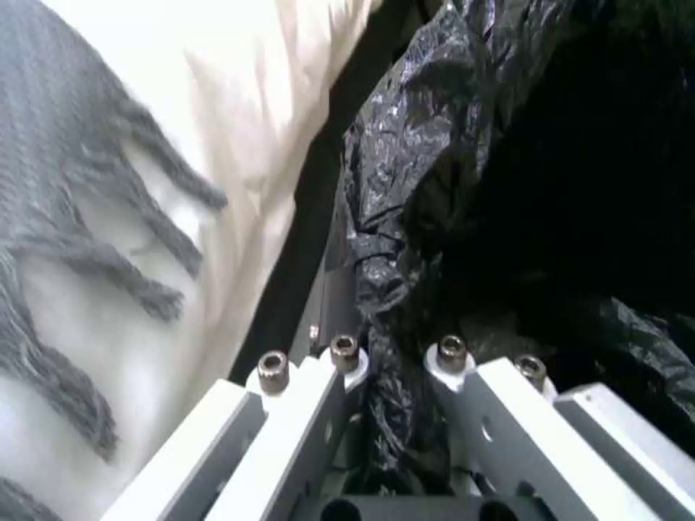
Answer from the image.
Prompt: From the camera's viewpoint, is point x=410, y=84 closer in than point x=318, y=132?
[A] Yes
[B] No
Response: [A]

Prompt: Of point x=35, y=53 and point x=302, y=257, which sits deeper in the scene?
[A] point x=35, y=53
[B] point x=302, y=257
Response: [B]

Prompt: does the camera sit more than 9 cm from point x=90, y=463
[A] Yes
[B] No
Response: [A]

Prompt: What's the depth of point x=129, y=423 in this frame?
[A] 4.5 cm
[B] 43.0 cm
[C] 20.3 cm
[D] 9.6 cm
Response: [C]

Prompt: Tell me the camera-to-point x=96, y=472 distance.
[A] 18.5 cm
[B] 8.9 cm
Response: [A]

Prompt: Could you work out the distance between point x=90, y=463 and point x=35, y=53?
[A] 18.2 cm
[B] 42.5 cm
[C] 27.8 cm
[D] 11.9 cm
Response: [A]

